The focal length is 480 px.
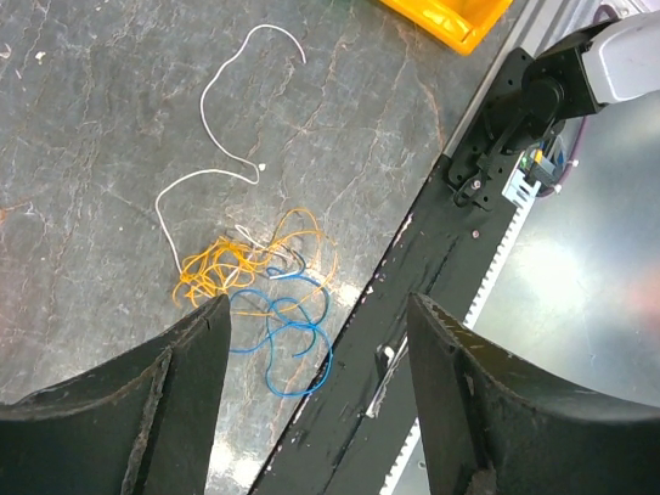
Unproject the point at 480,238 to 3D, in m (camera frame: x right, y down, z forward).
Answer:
(0.166, -0.010, 0.529)

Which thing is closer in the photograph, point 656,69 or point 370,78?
point 656,69

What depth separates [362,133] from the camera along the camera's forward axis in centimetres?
48.8

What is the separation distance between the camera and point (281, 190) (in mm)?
452

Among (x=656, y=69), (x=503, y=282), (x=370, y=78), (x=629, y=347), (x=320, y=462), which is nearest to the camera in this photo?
(x=656, y=69)

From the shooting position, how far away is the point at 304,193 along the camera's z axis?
1.510ft

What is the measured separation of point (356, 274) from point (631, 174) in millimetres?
416

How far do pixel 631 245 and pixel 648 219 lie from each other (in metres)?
0.05

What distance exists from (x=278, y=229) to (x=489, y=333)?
260 millimetres

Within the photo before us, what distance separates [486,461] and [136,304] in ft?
1.22

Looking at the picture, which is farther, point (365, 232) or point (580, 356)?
point (580, 356)

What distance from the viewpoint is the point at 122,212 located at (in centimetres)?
39.9

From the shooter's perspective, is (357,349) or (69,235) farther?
(357,349)

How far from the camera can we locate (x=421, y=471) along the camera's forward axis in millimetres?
483

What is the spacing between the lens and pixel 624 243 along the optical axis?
0.61 m

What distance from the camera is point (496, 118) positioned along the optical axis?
0.51m

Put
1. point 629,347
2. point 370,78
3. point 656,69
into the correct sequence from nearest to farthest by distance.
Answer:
point 656,69 < point 370,78 < point 629,347

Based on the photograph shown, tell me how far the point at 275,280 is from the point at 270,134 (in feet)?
0.45

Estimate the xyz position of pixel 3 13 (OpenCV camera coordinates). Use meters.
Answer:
(-0.265, -0.189, 0.376)

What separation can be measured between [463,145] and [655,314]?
355 millimetres

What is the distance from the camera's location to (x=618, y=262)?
60.3cm

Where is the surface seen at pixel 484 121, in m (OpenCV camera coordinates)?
(0.171, -0.140, 0.527)

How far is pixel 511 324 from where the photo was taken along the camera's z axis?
21.10 inches
